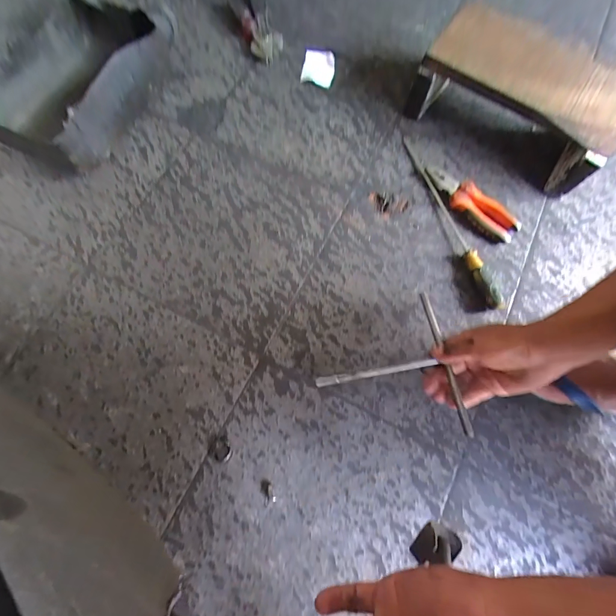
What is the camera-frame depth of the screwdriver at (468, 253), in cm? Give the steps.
Edges: (402, 137), (498, 308)
Physical span parallel to the image plane ≈ 31.8 cm
Apparent span = √((498 − 402)² + (308 − 137)²) = 196 px
Focal length ≈ 340 px
Distance from the camera = focal length × physical span / apparent span = 340 × 31.8 / 196 = 55.2 cm
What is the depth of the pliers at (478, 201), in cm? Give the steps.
Edges: (426, 166), (512, 231)
Physical span parallel to the image plane ≈ 17.7 cm
Apparent span = √((512 − 426)² + (231 − 166)²) = 108 px
Distance from the camera = focal length × physical span / apparent span = 340 × 17.7 / 108 = 55.7 cm
